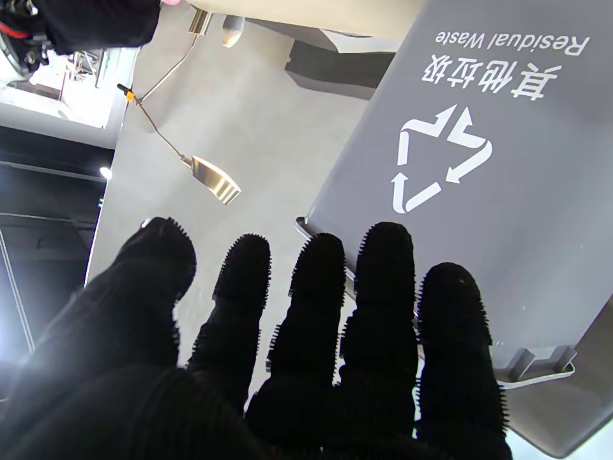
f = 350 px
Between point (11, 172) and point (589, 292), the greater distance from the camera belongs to point (11, 172).
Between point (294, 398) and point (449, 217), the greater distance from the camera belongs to point (449, 217).
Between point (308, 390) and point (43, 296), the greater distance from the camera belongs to point (43, 296).
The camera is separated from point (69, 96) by 487.8 centimeters.
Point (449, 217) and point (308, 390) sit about 18.3 centimeters from each other.
